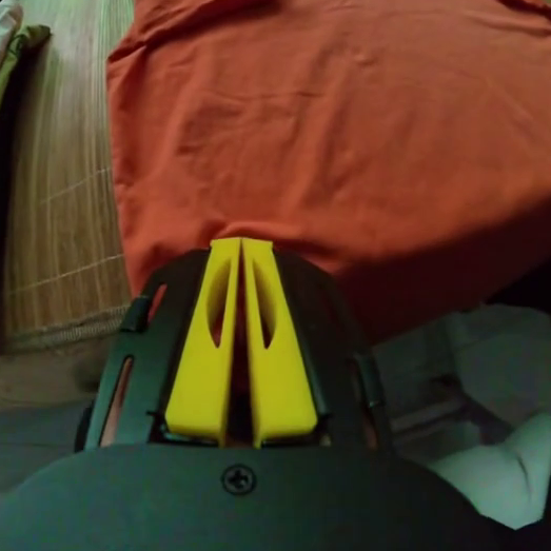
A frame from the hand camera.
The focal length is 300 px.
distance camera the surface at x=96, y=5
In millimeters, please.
approximately 287mm
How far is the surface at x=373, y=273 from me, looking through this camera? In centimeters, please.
approximately 23.5cm
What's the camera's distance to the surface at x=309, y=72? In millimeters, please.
approximately 253mm
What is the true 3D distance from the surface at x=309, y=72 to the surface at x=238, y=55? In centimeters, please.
approximately 7.7cm
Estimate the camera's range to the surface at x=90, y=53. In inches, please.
approximately 10.6in
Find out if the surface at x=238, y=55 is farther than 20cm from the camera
yep
